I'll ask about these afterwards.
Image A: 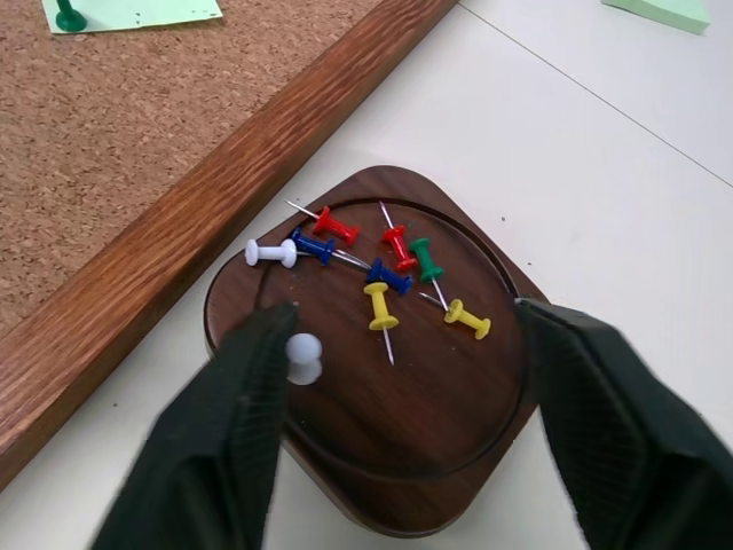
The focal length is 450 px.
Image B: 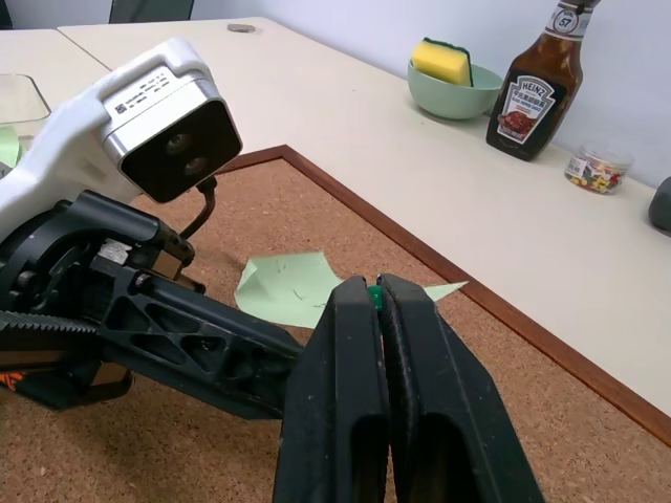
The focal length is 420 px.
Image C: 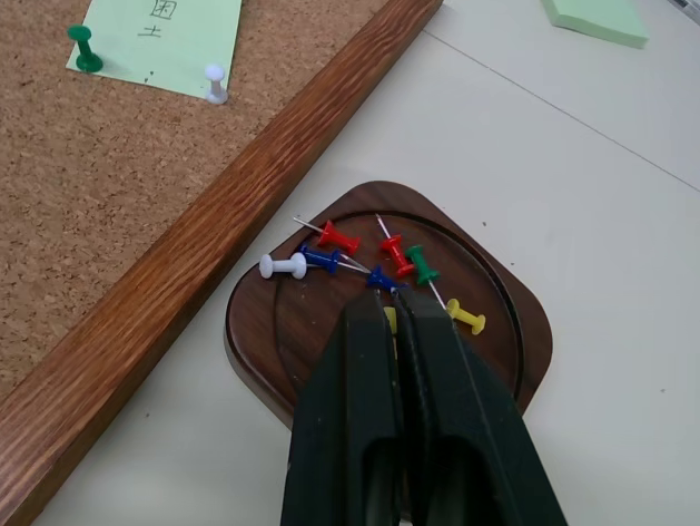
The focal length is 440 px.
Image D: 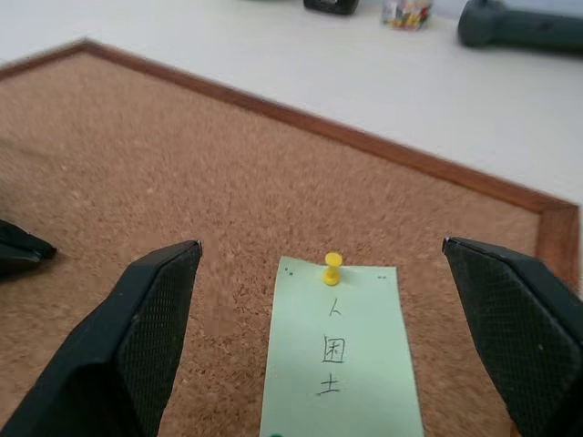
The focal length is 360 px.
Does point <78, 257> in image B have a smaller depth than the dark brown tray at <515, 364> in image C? yes
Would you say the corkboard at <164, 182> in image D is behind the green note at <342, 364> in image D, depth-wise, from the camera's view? yes
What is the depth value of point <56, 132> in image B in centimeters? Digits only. 12.1
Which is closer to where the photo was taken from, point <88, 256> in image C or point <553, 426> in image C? point <88, 256> in image C
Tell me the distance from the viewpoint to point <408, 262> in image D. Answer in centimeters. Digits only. 15.8
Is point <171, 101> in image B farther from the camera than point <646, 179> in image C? no
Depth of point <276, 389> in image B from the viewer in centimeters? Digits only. 11.5
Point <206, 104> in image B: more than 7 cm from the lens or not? yes
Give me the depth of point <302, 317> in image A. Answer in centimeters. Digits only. 12.4
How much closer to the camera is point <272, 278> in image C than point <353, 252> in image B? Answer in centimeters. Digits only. 16.4
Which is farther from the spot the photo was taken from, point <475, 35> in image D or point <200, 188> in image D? point <475, 35> in image D
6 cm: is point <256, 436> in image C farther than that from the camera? yes
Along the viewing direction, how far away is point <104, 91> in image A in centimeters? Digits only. 13.0
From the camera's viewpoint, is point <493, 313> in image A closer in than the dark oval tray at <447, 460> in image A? no
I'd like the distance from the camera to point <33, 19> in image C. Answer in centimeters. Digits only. 14.7
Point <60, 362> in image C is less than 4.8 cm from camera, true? no
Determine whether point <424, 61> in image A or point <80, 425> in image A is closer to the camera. point <80, 425> in image A
